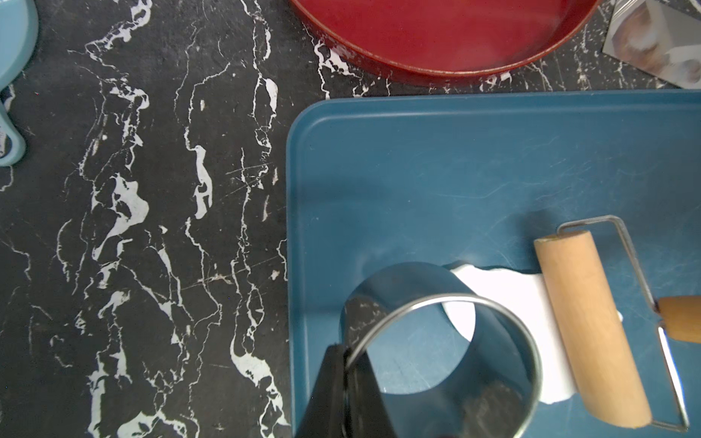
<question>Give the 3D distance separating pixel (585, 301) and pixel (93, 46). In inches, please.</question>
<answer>Approximately 15.5 inches.</answer>
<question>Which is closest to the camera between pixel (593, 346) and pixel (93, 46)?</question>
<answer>Pixel (593, 346) is the nearer one.</answer>
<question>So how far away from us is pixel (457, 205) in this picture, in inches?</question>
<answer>Its depth is about 7.6 inches.</answer>
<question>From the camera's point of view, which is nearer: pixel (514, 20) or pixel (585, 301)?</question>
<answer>Going with pixel (585, 301).</answer>
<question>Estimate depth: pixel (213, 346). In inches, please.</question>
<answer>Somewhere near 6.8 inches.</answer>
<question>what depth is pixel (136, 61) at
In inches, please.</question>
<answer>Pixel (136, 61) sits about 7.7 inches away.</answer>
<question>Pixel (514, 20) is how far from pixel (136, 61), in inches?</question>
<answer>About 12.4 inches.</answer>
